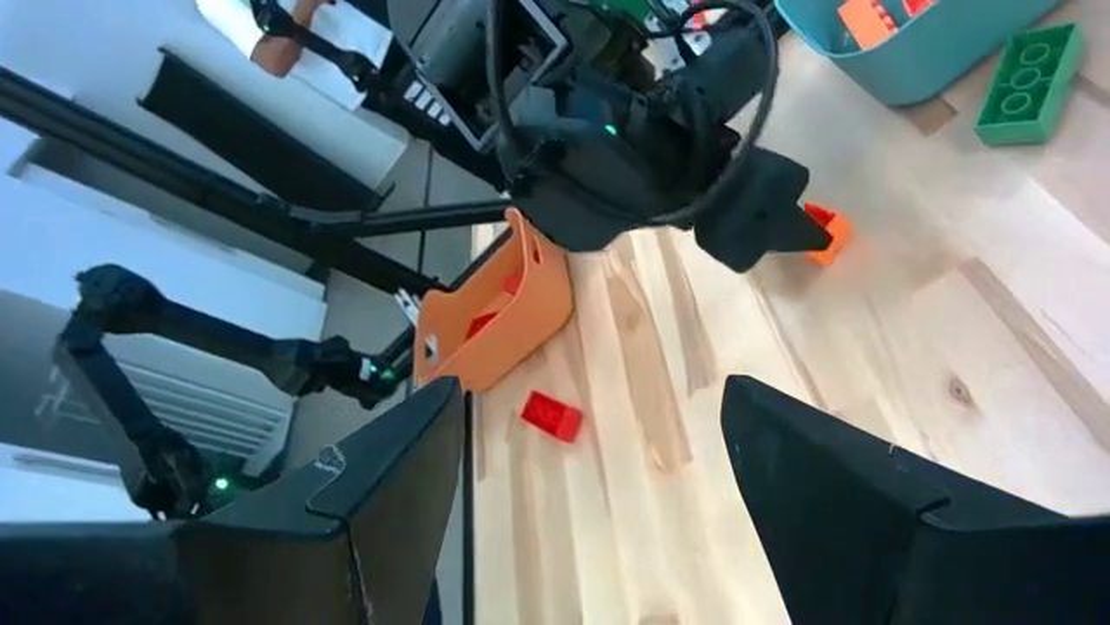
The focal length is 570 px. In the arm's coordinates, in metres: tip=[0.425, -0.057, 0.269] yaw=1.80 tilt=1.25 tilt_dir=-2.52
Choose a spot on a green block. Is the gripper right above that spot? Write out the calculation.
Green block: at (1027, 80)
Where the gripper would land: (1044, 618)
Gap right in the picture ≈ 0.124 m, ignoring height (the point only appears left of the landing spot because of the viewpoint)
Gap up in the picture ≈ 0.255 m
Picture right, in the arm's axes = (cos(yaw), sin(yaw)) = (cos(1.80), sin(1.80)) = (-0.227, 0.974)
Picture up, in the arm's axes = (-sin(yaw), cos(yaw)) = (-0.974, -0.227)
Move = gap right * picture right + gap up * picture up = 0.124 * (-0.227, 0.974) + 0.255 * (-0.974, -0.227) = (-0.277, 0.063) m
Target = tip + move = (0.425, -0.057) + (-0.277, 0.063) = (0.148, 0.006) m
Length of the move = sqrt((-0.277)^2 + 0.063^2) = 0.284 m
Lined up (within 0.02 m)? 0.284 >= 0.02, so no
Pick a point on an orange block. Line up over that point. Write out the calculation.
Orange block: at (833, 233)
Where the gripper would land: (1044, 618)
Gap right in the picture ≈ -0.004 m
Gap up in the picture ≈ 0.232 m
Picture right, in the arm's axes = (cos(yaw), sin(yaw)) = (cos(1.80), sin(1.80)) = (-0.227, 0.974)
Picture up, in the arm's axes = (-sin(yaw), cos(yaw)) = (-0.974, -0.227)
Move = gap right * picture right + gap up * picture up = -0.004 * (-0.227, 0.974) + 0.232 * (-0.974, -0.227) = (-0.225, -0.057) m
Target = tip + move = (0.425, -0.057) + (-0.225, -0.057) = (0.200, -0.114) m
Length of the move = sqrt((-0.225)^2 + (-0.057)^2) = 0.232 m
Already lined up (within 0.02 m)? 0.232 >= 0.02, so no
